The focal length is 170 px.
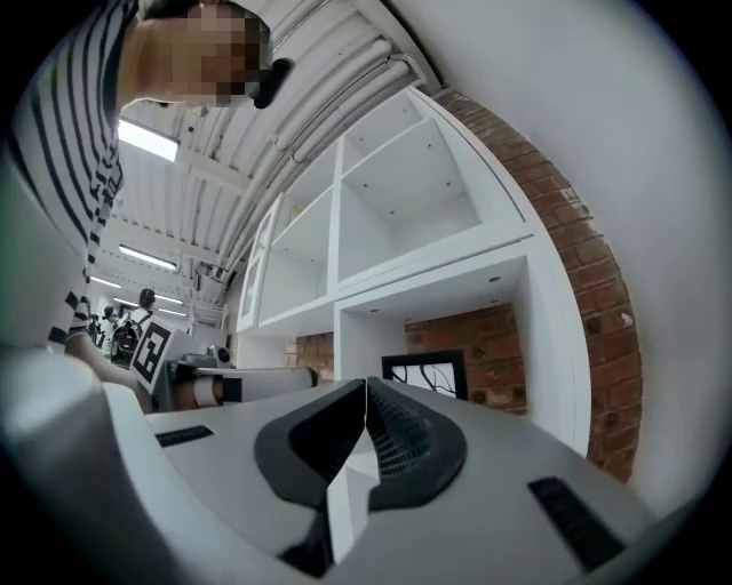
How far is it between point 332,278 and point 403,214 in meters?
0.34

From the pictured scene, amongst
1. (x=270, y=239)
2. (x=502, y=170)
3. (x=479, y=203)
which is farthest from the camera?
(x=270, y=239)

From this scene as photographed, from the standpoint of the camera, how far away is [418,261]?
20.0cm

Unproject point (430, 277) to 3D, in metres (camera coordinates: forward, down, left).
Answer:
(0.186, -0.015, -0.072)

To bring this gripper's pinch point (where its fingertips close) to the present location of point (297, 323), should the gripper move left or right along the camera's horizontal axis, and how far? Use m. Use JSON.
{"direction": "left", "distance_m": 0.187}

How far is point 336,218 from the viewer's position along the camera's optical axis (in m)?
0.35

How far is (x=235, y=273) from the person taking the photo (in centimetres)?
291.5

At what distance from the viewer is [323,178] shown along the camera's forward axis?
680 mm

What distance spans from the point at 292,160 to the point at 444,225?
1339 millimetres

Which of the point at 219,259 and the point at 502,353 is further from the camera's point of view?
the point at 219,259

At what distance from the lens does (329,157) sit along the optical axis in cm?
59.2

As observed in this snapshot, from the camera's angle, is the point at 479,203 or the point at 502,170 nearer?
the point at 502,170

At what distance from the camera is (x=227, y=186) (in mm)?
1331

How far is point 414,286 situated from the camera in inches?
7.76

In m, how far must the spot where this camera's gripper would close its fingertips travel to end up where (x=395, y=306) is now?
0.17

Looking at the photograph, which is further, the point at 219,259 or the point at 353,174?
the point at 219,259

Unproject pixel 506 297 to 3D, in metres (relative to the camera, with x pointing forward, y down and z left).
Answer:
(0.254, 0.012, -0.244)

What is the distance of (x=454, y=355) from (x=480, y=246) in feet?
0.43

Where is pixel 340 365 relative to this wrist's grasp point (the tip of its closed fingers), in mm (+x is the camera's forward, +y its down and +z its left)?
(134, 57, 32)

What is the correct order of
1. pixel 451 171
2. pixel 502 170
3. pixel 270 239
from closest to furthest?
1. pixel 502 170
2. pixel 451 171
3. pixel 270 239

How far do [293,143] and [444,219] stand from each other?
4.512 feet

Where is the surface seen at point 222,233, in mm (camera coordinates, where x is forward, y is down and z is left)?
(2272, -936, 2363)

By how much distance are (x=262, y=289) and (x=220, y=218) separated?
250.8cm

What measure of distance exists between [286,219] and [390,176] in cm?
53.9

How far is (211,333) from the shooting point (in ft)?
7.88

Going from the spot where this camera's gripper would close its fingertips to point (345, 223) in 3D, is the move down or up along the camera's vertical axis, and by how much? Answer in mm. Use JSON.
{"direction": "up", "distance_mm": 196}

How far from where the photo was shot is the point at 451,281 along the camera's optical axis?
0.597 feet
